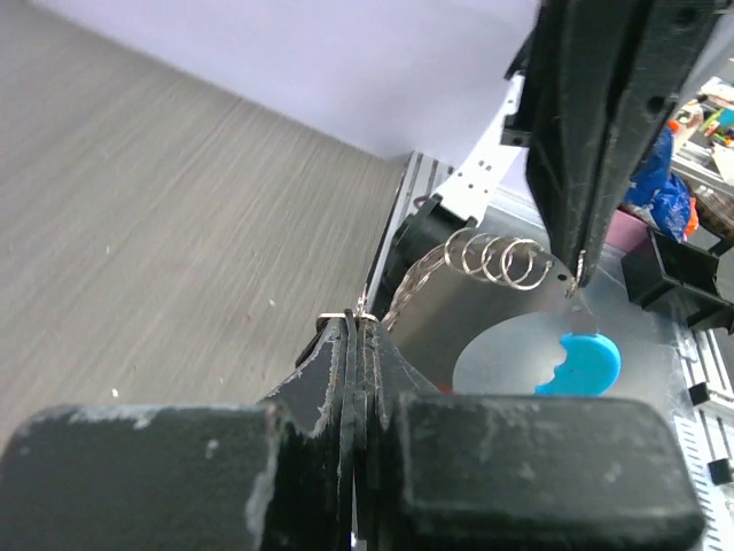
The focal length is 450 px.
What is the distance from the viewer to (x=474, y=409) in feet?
0.114

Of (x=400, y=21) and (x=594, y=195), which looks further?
(x=400, y=21)

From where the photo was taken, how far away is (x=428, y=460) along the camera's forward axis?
3.4 centimetres

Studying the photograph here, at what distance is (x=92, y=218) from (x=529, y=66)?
19.98 inches

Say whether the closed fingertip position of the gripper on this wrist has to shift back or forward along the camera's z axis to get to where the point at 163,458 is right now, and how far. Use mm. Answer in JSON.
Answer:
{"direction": "back", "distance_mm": 118}

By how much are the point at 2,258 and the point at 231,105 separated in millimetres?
404

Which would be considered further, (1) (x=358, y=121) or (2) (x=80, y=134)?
(1) (x=358, y=121)

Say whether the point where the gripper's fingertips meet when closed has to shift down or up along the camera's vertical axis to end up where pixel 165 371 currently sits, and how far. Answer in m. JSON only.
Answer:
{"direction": "down", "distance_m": 0.075}

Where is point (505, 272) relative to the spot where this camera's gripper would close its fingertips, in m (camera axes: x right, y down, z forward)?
(0.067, -0.021, 0.059)

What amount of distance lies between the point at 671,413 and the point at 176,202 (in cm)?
73.0

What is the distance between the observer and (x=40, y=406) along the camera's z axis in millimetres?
394

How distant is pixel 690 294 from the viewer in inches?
27.06

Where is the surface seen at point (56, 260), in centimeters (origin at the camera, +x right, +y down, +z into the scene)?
(-33.4, -1.9, 47.8)

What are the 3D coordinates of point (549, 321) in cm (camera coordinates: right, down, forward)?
(8.6, 2.1, 21.3)

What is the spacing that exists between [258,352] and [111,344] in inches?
5.67

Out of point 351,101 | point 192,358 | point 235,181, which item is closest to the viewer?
point 192,358

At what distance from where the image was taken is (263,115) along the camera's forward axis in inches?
29.03

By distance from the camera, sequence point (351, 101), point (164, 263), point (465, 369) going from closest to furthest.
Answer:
point (465, 369) → point (164, 263) → point (351, 101)

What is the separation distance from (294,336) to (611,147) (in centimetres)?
39.4

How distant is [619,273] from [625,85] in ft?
2.247

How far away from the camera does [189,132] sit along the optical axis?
65.9cm

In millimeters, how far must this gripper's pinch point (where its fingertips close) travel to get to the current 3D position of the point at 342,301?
416

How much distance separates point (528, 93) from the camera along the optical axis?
0.738 feet

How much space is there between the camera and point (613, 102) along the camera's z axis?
0.188 m

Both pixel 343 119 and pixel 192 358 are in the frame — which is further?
pixel 343 119

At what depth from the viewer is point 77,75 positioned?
658mm

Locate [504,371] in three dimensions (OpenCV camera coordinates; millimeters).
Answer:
(67, 46, 221)
